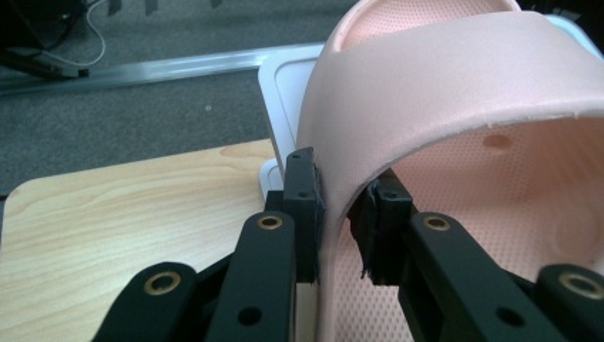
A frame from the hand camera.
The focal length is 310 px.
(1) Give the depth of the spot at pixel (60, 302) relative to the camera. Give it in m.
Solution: about 0.269 meters
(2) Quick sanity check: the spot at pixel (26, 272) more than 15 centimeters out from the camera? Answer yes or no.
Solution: yes
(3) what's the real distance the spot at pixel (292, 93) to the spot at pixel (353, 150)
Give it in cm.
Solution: about 10.0 centimeters
